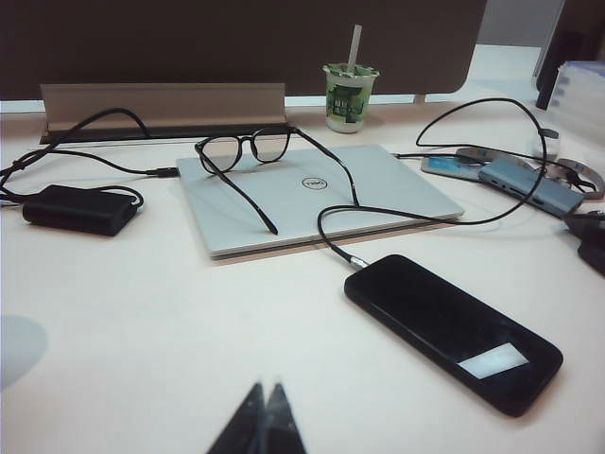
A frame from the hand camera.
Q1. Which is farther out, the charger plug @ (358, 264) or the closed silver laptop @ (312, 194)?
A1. The closed silver laptop.

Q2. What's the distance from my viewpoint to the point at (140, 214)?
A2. 17.8 in.

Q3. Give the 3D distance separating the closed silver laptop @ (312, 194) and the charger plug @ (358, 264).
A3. 5.1 in.

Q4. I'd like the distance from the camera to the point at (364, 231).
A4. 17.8 in.

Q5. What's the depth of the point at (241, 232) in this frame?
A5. 16.5 in.

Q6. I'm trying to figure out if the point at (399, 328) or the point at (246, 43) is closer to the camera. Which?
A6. The point at (399, 328).

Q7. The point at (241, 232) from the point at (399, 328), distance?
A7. 7.0 in.

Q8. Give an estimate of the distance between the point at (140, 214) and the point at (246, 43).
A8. 15.9 in.

